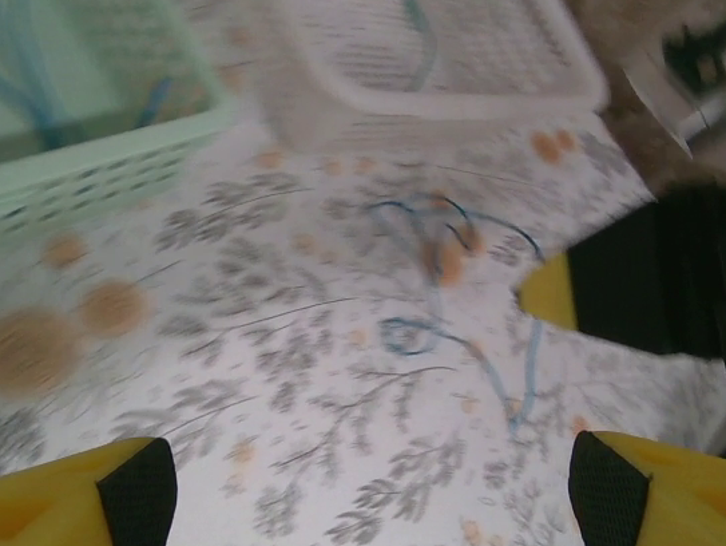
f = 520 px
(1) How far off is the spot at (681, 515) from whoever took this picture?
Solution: 6.3 cm
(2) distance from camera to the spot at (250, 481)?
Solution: 26.1 cm
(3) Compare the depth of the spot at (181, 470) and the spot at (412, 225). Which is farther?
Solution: the spot at (412, 225)
